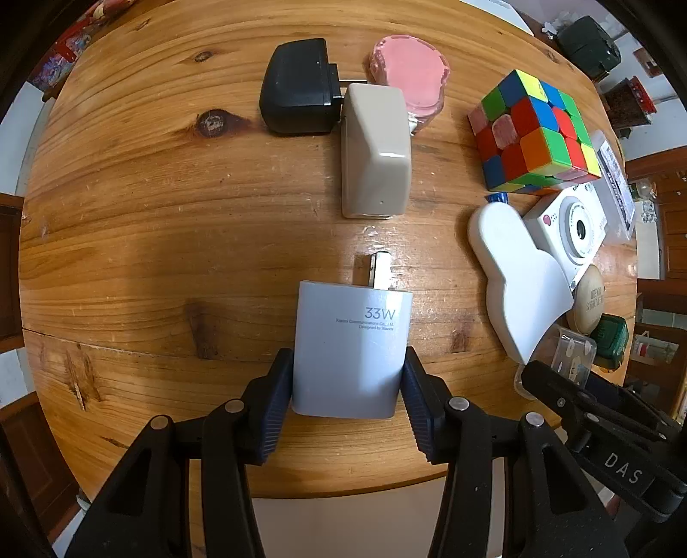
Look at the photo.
distance the surface at <500, 378> and the table near <150, 215>
8.2 inches.

Let me know the depth of the round lid near <408, 77>.
3.9 inches.

Give the depth of the table near <150, 215> relative to the camera.
4.0 inches.

Looking at this photo, what's the depth of the surface at <259, 372>?
4.4 inches.

quick q: the black plug near <296, 86> under 2 inches from the cam? Answer yes or no.
No.

